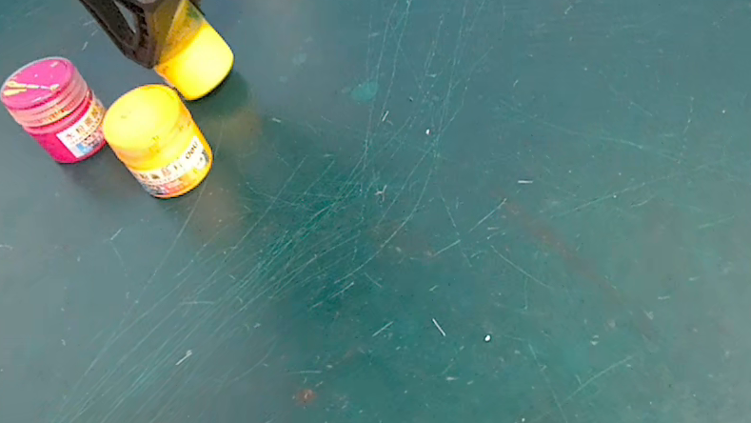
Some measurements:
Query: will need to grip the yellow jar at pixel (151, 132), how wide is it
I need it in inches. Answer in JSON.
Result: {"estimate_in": 1.2}
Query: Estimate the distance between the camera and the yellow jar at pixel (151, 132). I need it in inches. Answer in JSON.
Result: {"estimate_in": 9.9}
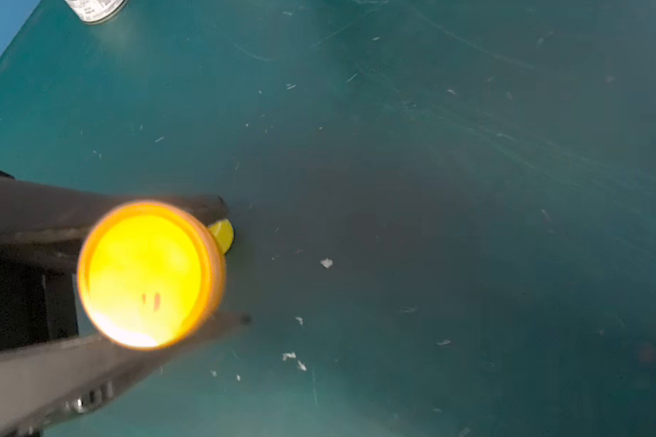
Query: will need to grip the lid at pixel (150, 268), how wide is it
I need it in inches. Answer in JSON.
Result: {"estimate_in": 1.3}
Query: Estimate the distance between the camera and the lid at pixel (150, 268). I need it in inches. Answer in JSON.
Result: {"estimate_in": 4.5}
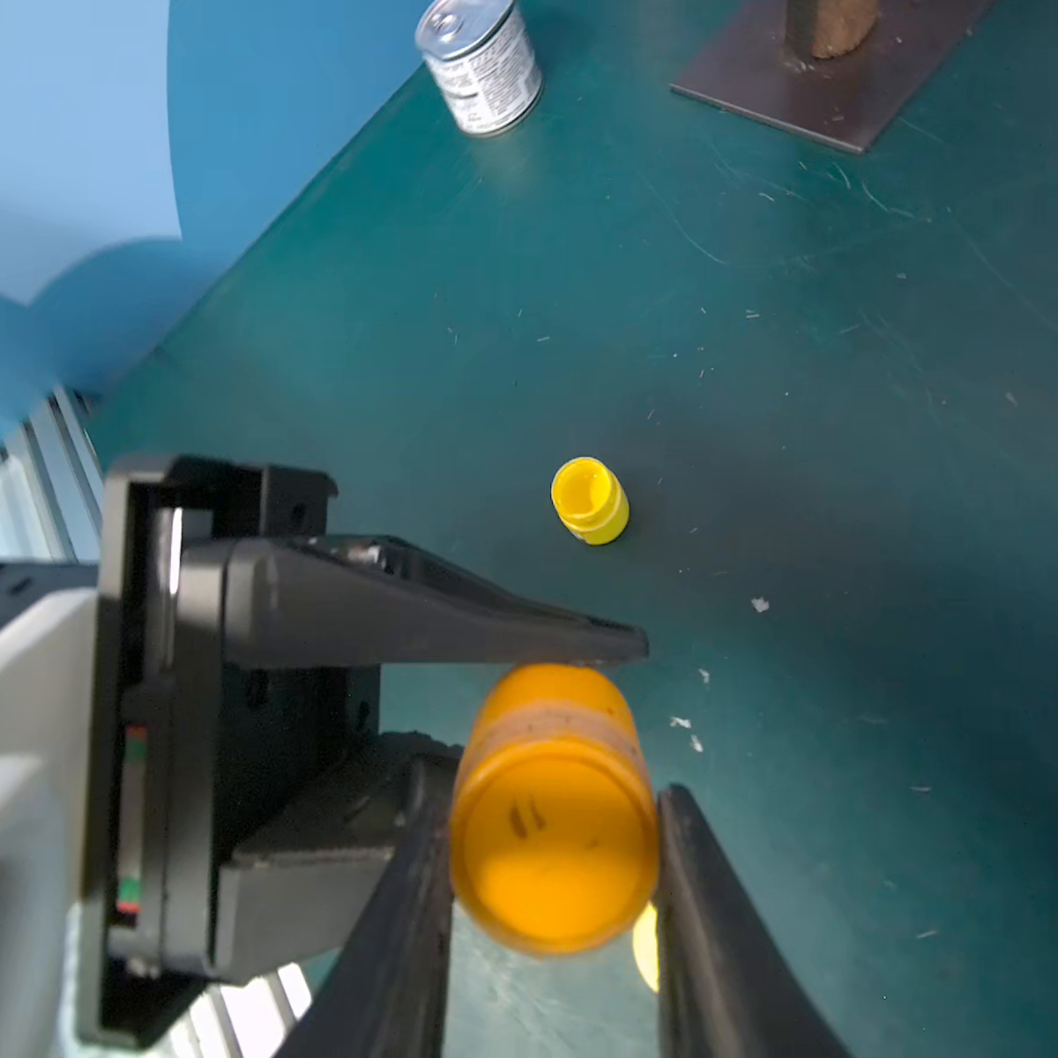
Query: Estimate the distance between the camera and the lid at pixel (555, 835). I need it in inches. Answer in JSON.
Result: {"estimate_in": 3.3}
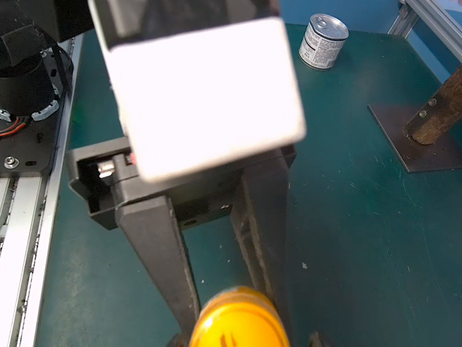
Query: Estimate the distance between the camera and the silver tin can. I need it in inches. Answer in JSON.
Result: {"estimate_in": 20.9}
